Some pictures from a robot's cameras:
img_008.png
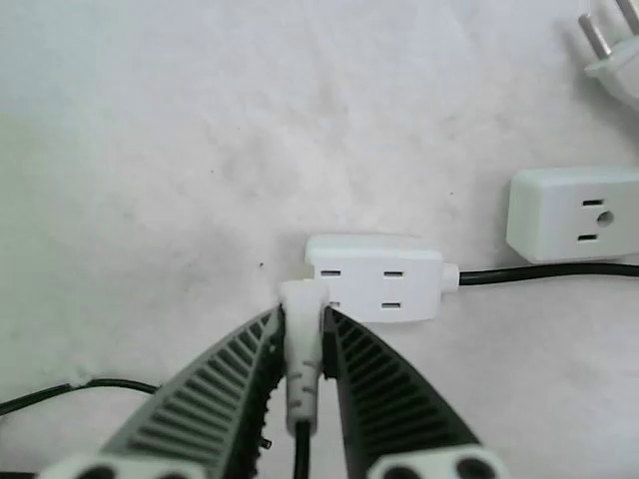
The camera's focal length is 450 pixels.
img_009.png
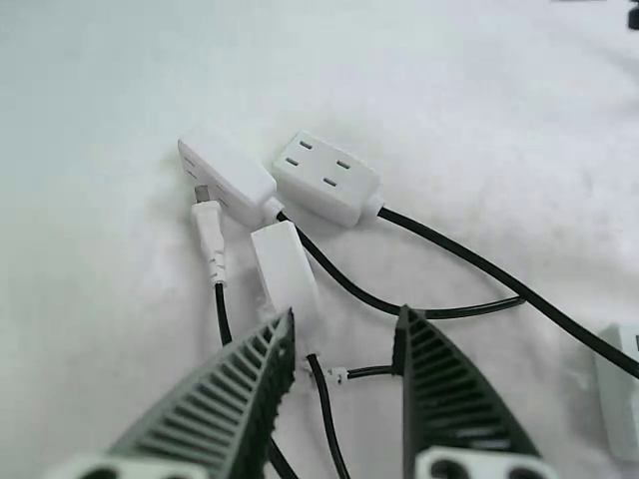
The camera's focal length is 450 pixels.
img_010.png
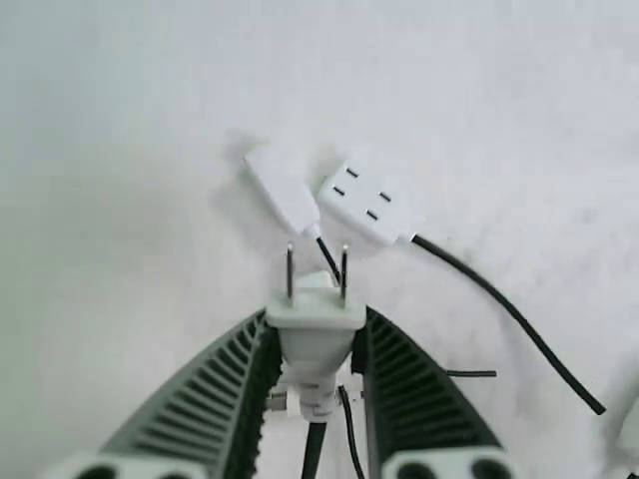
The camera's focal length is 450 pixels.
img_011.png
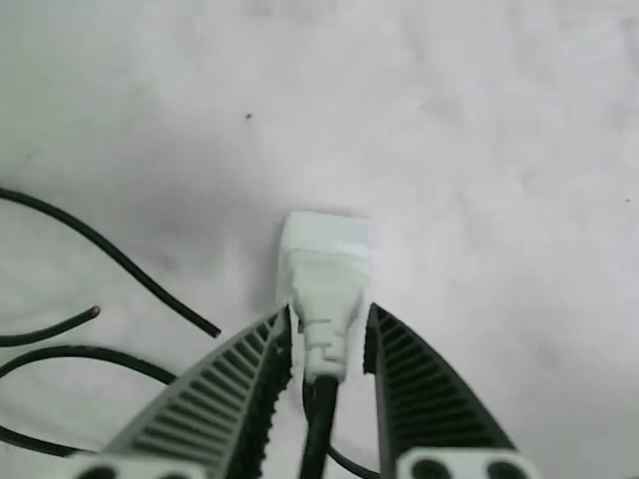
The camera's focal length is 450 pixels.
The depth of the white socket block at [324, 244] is 0.139 metres.
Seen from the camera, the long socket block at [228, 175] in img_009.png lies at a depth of 0.188 metres.
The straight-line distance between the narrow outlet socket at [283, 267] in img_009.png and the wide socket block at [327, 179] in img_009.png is 0.049 metres.
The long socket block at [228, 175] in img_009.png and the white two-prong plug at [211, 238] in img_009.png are 0.027 metres apart.
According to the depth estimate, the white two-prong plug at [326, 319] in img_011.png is 0.117 metres from the camera.
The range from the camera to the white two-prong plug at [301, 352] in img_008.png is 0.121 metres.
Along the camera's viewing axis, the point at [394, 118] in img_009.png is 0.224 metres out.
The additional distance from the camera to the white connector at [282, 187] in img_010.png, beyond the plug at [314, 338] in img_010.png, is 0.118 metres.
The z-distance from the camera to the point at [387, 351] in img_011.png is 0.108 metres.
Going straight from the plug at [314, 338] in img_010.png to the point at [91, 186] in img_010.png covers 0.181 metres.
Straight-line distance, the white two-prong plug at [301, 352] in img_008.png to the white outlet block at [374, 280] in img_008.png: 0.047 metres.
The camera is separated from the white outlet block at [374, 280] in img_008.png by 0.158 metres.
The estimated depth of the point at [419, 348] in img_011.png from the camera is 0.106 metres.
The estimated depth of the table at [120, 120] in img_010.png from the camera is 0.245 metres.
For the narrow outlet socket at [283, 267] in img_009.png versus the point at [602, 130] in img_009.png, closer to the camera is the narrow outlet socket at [283, 267] in img_009.png.
